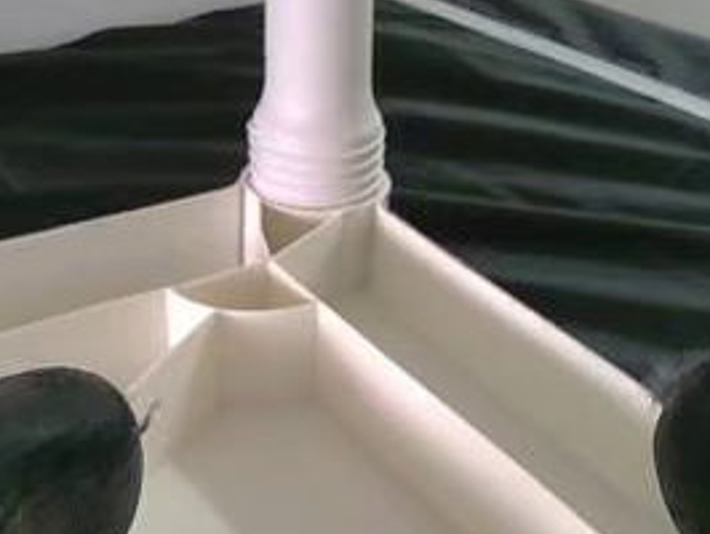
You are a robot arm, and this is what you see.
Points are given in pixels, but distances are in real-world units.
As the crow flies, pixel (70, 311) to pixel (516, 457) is 13 cm.
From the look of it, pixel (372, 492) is 27 cm from the camera.
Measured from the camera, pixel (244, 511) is 27 cm away.
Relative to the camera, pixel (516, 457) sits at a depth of 28 cm.
